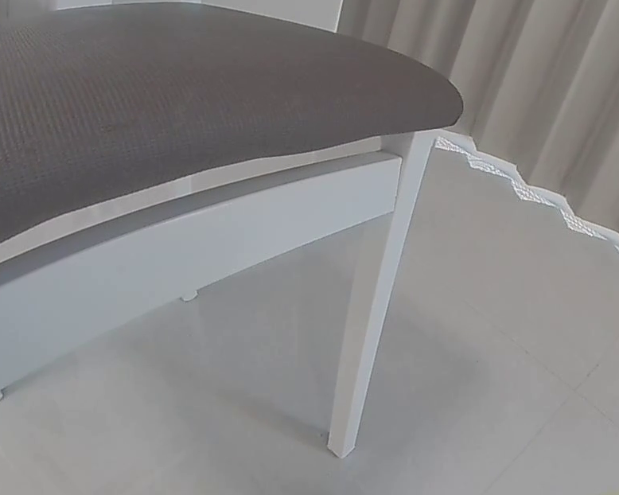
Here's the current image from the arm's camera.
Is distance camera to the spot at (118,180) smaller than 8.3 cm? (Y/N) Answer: N
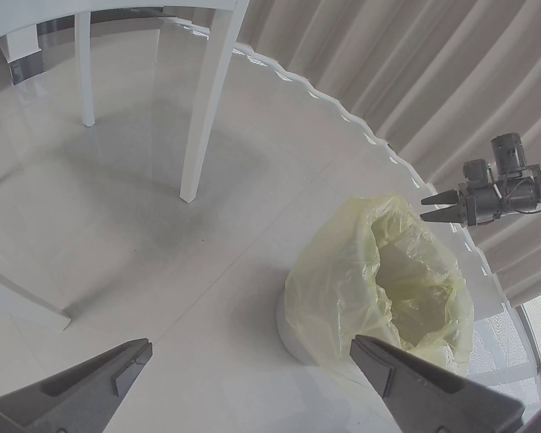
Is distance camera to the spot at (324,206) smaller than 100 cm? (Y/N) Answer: Y
